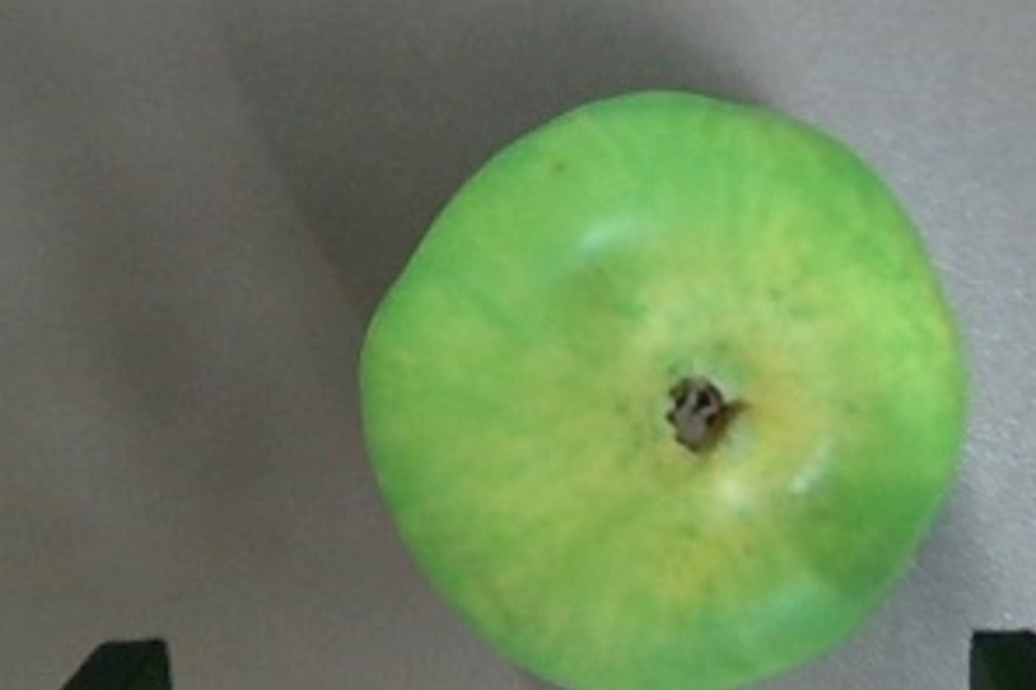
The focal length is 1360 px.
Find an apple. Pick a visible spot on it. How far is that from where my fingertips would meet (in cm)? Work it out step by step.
Where the fingertips would meet: pixel (574, 660), depth: about 16.4 cm
Apple: pixel (666, 362), depth: about 15.2 cm
Ahead = object depth - fingertip depth = 15.2 - 16.4 = -1.2 cm
Right of the fingertips: about 1.1 cm
Down from the fingertips: about -3.8 cm
Distance = sqrt(ahead^2 + right^2 + down^2) = sqrt((-1.2)^2 + 1.1^2 + (-3.8)^2) = 4.1 cm
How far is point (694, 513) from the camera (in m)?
0.151
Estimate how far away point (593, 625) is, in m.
0.152
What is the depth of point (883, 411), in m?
0.155
